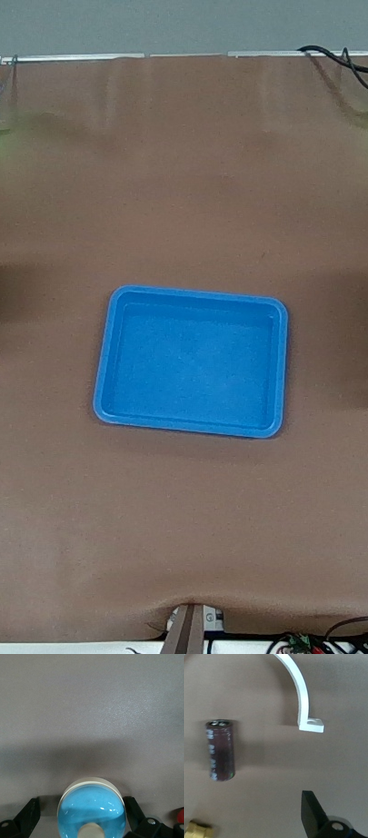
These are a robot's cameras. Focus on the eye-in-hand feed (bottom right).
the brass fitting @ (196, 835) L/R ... left
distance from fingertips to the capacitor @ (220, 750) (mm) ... 67
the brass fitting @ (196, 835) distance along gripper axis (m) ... 0.090
